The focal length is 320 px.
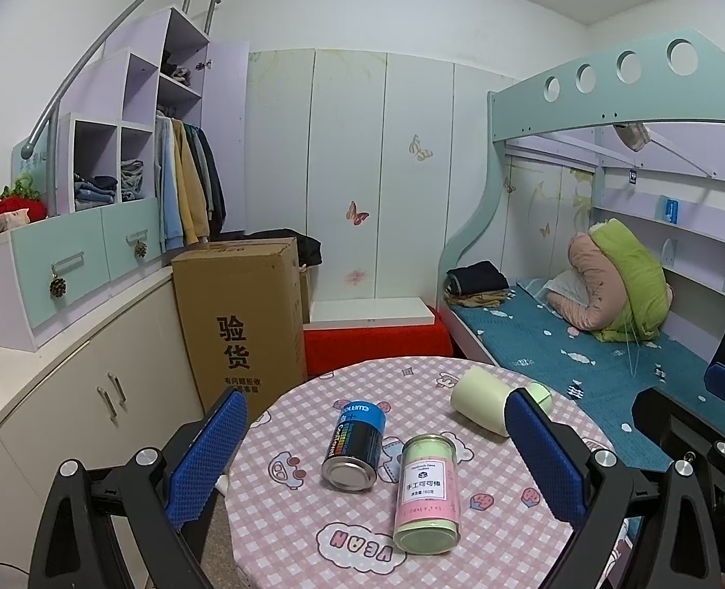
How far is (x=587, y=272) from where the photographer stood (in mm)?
1379

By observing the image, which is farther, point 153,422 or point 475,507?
point 153,422

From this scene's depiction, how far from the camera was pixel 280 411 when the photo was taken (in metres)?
0.498

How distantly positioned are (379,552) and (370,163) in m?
1.729

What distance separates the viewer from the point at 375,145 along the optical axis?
1.642 metres

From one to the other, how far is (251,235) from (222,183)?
337 mm

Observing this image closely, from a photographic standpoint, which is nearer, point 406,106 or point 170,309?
point 170,309

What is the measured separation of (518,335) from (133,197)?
174.3 centimetres

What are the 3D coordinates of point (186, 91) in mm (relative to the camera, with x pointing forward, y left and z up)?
(1208, 897, 1024)

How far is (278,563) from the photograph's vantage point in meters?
0.241

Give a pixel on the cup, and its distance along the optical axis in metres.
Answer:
[481,399], 0.431 metres

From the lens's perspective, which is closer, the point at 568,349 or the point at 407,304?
the point at 568,349

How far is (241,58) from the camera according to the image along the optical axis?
1328mm

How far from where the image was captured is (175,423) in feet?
3.291

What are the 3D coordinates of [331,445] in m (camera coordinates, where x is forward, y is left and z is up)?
(0.360, 0.039, -0.183)

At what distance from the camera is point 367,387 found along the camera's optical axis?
0.567 metres

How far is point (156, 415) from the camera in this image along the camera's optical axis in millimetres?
880

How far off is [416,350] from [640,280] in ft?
4.057
